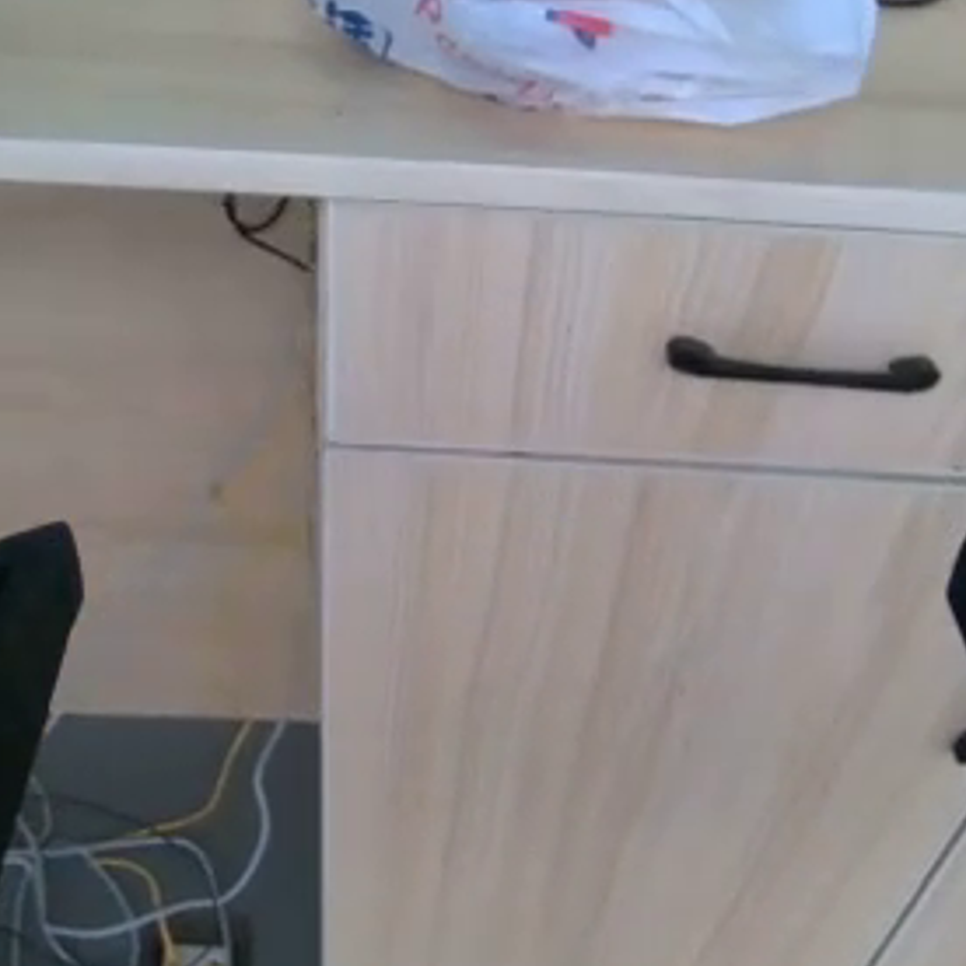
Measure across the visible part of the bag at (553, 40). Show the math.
True size ≈ 22.7 cm
Edges: (355, 40), (873, 40)
Apparent size = 873 − 355 = 518 px
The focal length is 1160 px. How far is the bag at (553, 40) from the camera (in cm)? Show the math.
Distance from the camera = focal length × true size / apparent size = 1160 × 22.7 / 518 = 50.8 cm
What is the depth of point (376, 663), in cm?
68.3
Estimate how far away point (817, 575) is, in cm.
63.8
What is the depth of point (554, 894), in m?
0.86
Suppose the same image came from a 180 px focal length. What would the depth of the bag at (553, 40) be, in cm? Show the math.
Distance from the camera = focal length × true size / apparent size = 180 × 22.7 / 518 = 7.9 cm
